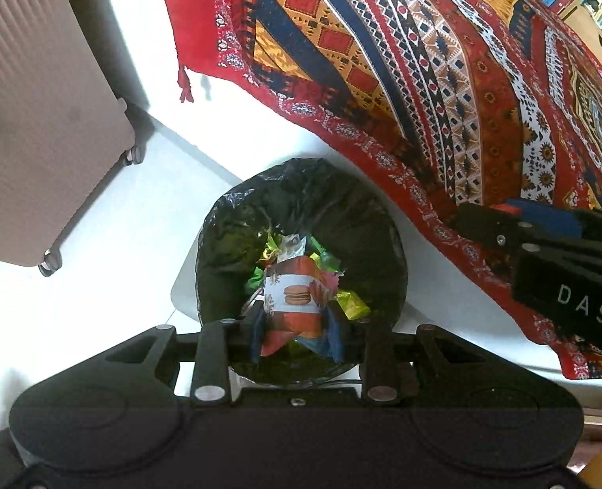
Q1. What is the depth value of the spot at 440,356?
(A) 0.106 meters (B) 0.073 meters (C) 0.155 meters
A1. (B) 0.073 meters

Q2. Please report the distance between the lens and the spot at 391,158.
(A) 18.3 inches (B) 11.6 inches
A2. (B) 11.6 inches

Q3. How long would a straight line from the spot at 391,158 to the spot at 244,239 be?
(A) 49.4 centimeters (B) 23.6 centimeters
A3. (B) 23.6 centimeters

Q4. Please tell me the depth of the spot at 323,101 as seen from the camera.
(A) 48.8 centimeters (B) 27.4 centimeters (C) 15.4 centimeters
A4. (B) 27.4 centimeters

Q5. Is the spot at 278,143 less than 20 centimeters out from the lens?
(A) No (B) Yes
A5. (A) No

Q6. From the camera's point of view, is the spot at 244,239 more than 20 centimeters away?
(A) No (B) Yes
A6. (B) Yes

